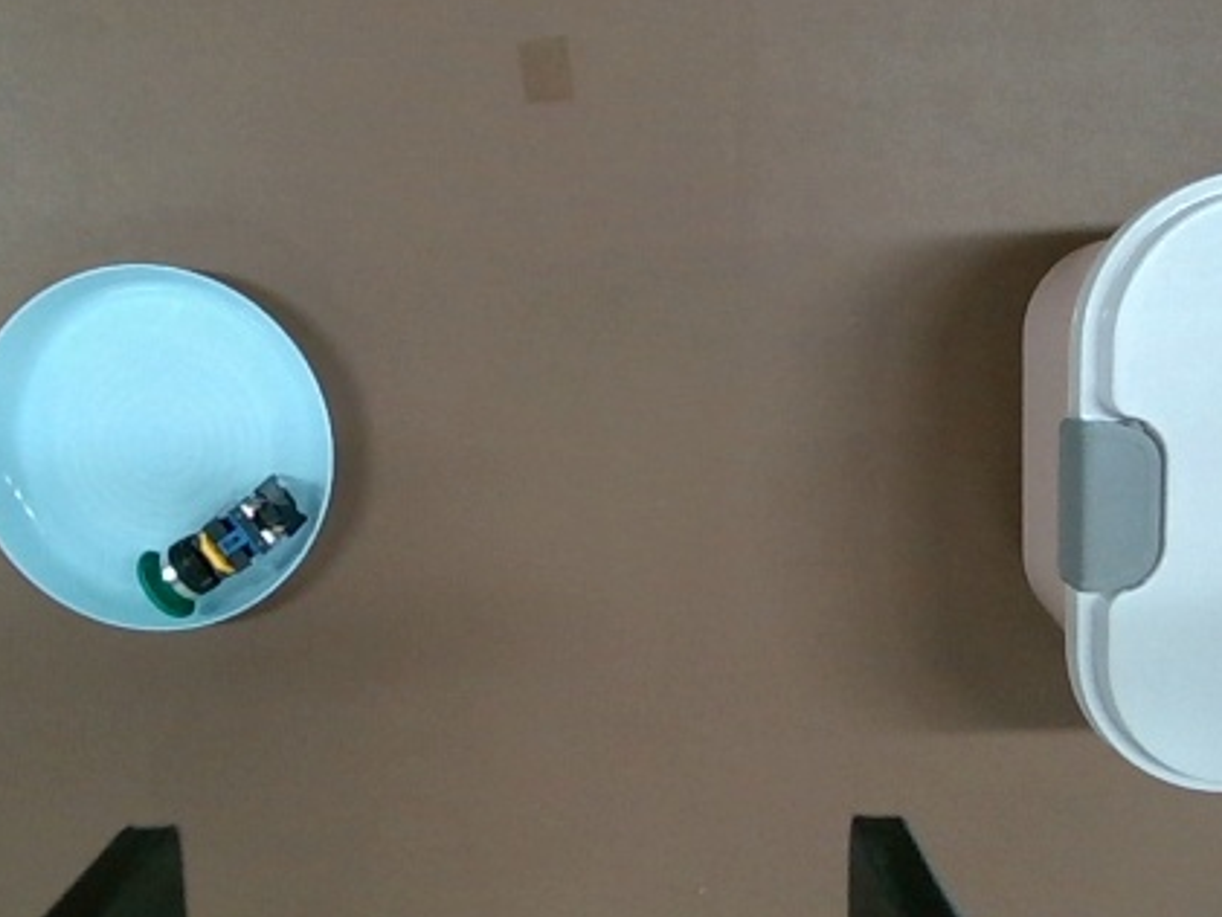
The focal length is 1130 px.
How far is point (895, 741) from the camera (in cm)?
58.6
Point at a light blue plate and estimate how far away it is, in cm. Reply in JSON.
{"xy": [137, 399], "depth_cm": 56.9}
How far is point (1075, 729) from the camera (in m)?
0.58
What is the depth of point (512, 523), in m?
0.57
